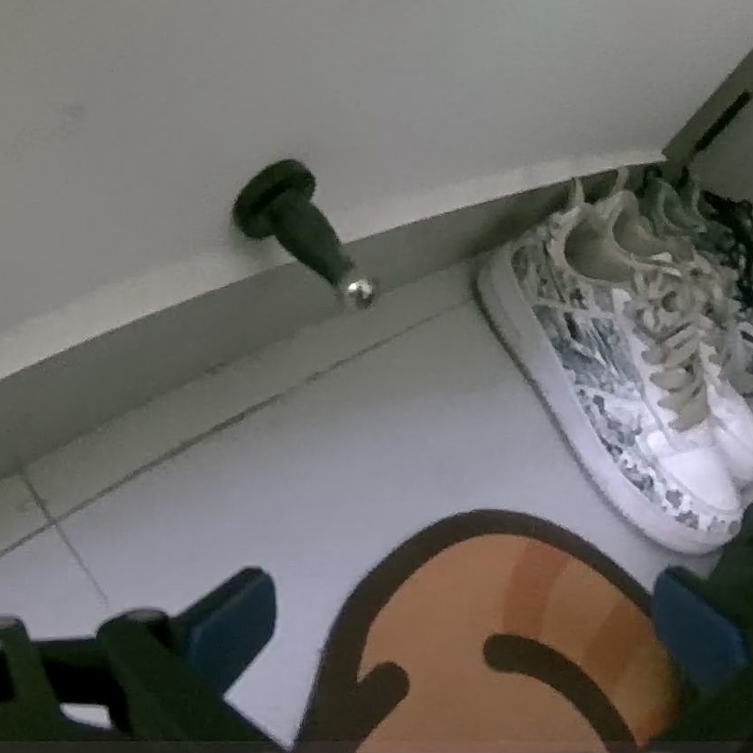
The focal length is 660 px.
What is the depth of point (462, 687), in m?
0.326
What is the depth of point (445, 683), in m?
0.322
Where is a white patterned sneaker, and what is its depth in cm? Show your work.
Location: (601, 335)
Edge pixels: (539, 225), (735, 531)
Apparent size = sqrt((735 - 539)^2 + (531 - 225)^2) = 363 px
True size ≈ 27.1 cm
Distance = focal length * true size / apparent size = 660 * 27.1 / 363 = 49.3 cm
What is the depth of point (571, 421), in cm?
46.9
